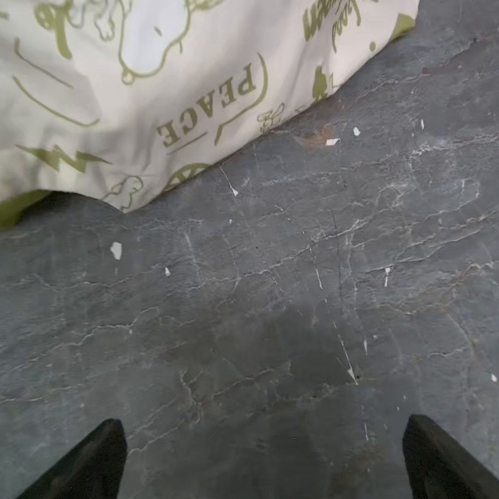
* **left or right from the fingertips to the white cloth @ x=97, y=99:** Left
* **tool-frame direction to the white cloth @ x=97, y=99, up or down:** Up
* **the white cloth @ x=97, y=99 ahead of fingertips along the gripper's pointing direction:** 0.05 meters
